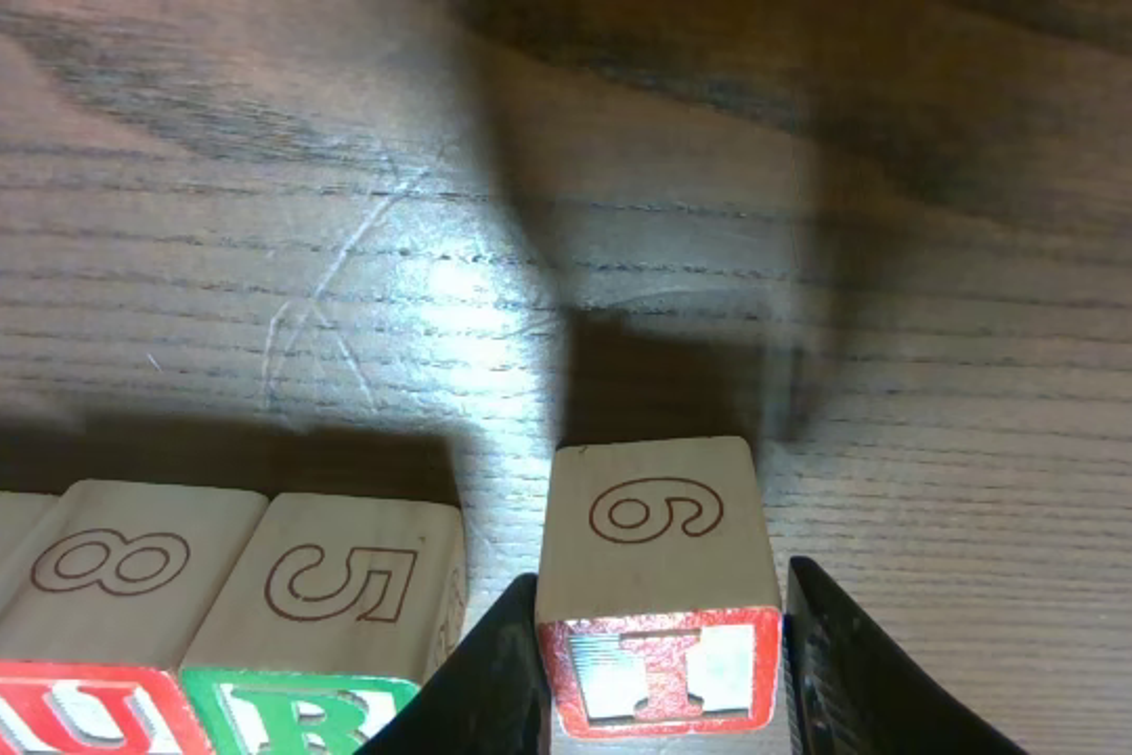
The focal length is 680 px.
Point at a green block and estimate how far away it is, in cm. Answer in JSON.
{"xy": [271, 712], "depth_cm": 9.1}
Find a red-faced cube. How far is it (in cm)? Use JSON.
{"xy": [659, 600], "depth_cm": 8.3}
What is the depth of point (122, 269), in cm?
8.5
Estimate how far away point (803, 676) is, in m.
0.084
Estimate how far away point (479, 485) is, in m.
0.109
